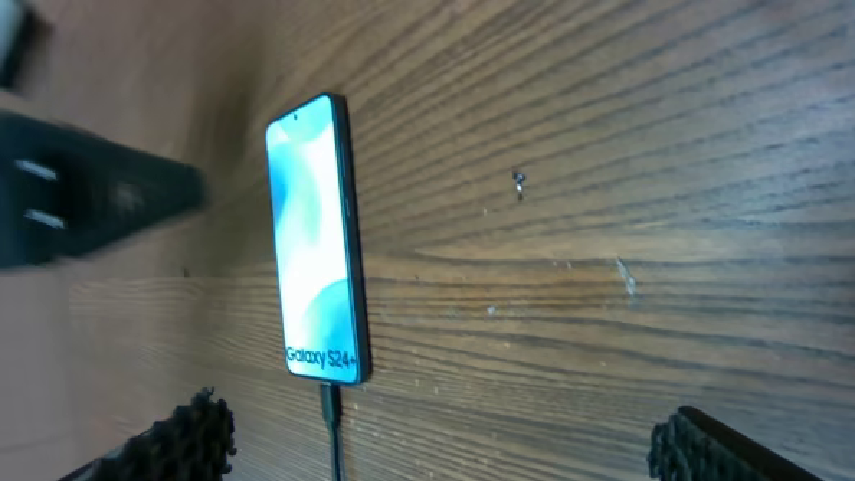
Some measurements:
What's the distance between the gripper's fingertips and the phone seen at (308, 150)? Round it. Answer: 21 centimetres
